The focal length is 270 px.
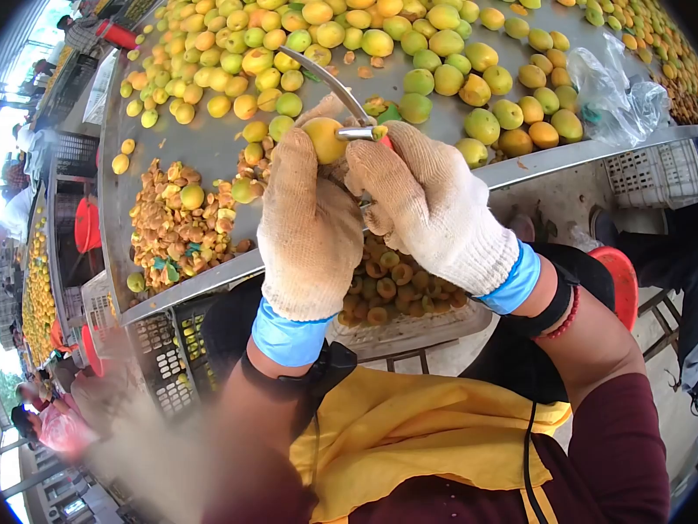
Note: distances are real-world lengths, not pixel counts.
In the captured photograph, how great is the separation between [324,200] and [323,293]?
0.226 feet

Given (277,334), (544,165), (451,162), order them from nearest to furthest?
1. (451,162)
2. (277,334)
3. (544,165)

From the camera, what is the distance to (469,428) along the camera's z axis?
0.262 m

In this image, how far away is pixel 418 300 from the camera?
0.594 metres

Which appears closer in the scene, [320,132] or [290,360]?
[320,132]

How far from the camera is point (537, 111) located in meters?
0.245

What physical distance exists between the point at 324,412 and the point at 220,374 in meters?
0.150

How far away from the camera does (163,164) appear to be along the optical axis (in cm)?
45.0

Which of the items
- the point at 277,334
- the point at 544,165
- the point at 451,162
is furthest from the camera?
the point at 544,165

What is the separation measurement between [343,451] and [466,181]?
13.48 inches

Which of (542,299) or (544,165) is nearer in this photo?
(542,299)

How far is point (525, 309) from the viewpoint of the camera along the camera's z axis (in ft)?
0.555

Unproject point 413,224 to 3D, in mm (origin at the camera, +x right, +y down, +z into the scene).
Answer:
(38, -22, 154)

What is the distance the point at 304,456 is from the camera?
31.6cm

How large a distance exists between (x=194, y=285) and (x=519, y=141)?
0.491m

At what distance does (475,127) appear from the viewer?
271 mm

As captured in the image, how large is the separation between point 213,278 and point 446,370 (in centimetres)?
70.5

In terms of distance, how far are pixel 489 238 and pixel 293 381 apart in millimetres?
210

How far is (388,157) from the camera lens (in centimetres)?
14.5

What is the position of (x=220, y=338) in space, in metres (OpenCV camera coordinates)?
(-0.161, 0.095, 0.300)

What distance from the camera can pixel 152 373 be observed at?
76.1cm

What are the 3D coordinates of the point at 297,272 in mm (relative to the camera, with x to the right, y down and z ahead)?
(-34, 7, 176)
